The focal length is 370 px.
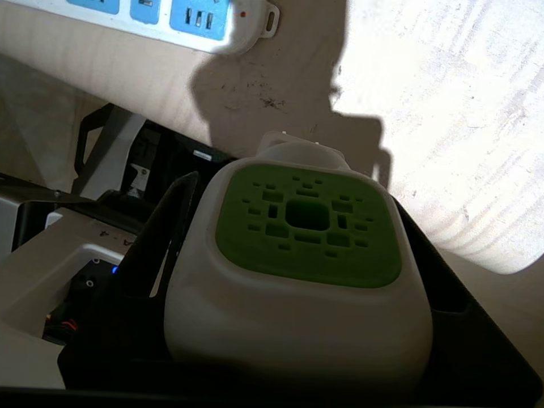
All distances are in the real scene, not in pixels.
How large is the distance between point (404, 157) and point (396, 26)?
8.5 centimetres

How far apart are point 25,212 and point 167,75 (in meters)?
0.29

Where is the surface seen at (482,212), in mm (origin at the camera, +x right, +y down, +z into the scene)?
(152, 7, 274)

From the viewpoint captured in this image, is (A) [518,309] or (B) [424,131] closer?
(B) [424,131]

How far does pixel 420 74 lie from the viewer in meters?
0.24

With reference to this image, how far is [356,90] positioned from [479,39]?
76 millimetres

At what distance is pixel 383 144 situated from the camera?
260mm

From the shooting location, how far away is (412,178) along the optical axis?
267 millimetres

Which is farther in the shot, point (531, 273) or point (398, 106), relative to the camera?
point (531, 273)

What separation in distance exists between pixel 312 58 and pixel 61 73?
0.608 feet

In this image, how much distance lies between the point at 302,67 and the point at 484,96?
118mm

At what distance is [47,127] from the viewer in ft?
3.44

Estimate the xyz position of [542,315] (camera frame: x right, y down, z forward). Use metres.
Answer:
(0.844, 0.349, 1.192)

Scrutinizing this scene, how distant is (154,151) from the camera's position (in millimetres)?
839

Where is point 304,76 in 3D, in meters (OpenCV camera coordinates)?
(0.021, -0.085, 0.246)

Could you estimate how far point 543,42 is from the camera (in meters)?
0.23

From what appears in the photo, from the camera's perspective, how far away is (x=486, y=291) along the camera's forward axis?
1.18 metres

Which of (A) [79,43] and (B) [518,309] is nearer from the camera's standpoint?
(A) [79,43]

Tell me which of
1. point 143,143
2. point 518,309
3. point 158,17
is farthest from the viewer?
point 518,309

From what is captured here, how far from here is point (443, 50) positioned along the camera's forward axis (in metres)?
0.23

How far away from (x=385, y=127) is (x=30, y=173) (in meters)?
1.22

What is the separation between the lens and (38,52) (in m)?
0.26

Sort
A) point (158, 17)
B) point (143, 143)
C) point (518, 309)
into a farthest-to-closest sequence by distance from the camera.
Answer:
point (518, 309) > point (143, 143) > point (158, 17)
